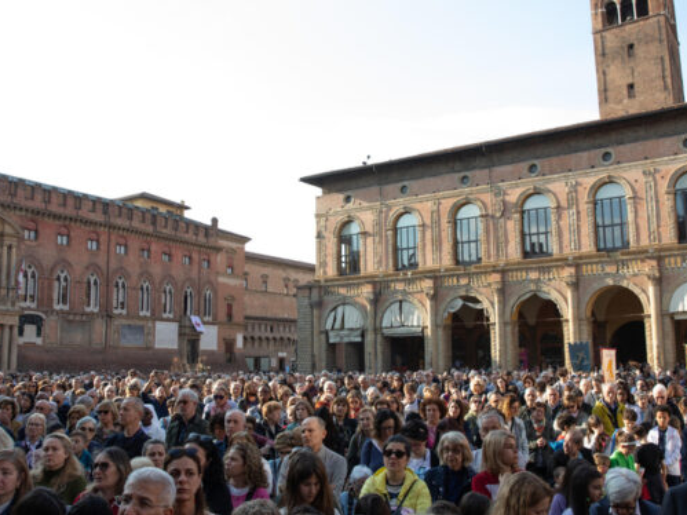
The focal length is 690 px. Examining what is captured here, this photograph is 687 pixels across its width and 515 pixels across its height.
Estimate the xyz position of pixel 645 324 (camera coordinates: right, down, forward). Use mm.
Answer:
(14457, 3203, 32875)

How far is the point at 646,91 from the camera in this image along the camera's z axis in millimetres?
39563

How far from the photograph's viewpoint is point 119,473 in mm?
5298

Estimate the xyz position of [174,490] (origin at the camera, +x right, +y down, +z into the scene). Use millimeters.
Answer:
(-995, 1372, 4073)

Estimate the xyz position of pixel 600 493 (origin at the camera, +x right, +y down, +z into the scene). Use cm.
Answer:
(187, 171, 498)

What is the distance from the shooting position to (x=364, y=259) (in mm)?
38643

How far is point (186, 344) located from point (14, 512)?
5026cm

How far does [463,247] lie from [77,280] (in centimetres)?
2524

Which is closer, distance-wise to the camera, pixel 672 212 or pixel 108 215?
pixel 672 212

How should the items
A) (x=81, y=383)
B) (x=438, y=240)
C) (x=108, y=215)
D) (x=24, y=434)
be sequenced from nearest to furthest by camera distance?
1. (x=24, y=434)
2. (x=81, y=383)
3. (x=438, y=240)
4. (x=108, y=215)

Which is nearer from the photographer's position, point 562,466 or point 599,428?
point 562,466

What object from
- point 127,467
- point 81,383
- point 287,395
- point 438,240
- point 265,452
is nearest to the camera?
point 127,467

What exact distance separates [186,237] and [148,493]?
2011 inches

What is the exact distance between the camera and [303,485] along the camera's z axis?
15.9ft

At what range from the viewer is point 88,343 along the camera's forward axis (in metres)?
45.0

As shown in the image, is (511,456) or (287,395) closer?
(511,456)

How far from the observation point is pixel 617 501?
4573 millimetres

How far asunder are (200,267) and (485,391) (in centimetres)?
4408

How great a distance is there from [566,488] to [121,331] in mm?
45490

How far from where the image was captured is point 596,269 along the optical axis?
3162 centimetres

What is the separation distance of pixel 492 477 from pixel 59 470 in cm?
362

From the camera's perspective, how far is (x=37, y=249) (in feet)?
141

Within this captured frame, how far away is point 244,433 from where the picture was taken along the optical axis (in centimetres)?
598
